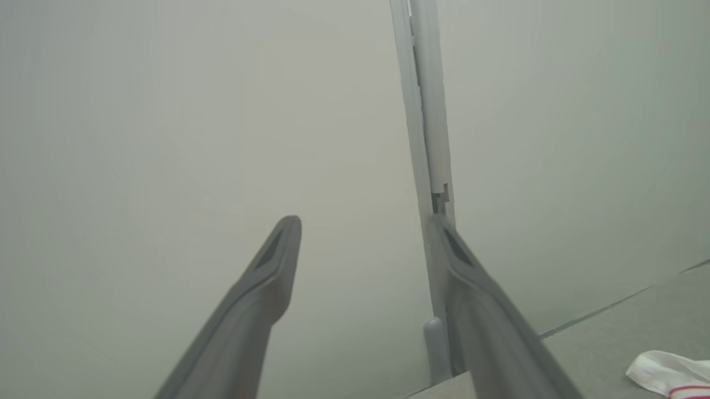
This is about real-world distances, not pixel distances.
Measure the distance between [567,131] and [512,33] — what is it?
0.222 meters

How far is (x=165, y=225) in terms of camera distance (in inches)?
17.16

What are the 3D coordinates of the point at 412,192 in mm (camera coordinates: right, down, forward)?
(97, -12, 529)

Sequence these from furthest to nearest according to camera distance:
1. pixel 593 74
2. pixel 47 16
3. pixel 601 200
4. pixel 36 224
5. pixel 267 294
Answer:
pixel 601 200 → pixel 593 74 → pixel 36 224 → pixel 47 16 → pixel 267 294

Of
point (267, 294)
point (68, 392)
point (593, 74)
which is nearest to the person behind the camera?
point (267, 294)

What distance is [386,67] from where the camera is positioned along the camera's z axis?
1.538 feet

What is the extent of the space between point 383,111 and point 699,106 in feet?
2.593

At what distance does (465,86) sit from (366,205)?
0.256m

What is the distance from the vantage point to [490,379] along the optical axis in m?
0.062

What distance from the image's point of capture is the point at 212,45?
402 mm

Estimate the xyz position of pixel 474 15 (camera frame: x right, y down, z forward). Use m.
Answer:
(0.190, -0.293, 0.488)

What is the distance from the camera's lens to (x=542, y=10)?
51.5 centimetres

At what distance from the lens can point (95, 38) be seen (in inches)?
14.48

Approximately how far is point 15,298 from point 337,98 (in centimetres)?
50.3

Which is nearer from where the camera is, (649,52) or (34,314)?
(34,314)

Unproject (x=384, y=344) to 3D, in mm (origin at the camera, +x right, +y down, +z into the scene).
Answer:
(56, 271, 583)

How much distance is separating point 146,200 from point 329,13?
352 millimetres

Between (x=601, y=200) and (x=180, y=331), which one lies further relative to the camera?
(x=601, y=200)

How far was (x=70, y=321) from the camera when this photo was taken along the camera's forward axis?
0.428 metres

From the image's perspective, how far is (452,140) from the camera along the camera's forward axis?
53.2 centimetres

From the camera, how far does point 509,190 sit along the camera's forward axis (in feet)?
1.923

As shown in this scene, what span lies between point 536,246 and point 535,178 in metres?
0.147

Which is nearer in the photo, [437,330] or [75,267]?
[75,267]
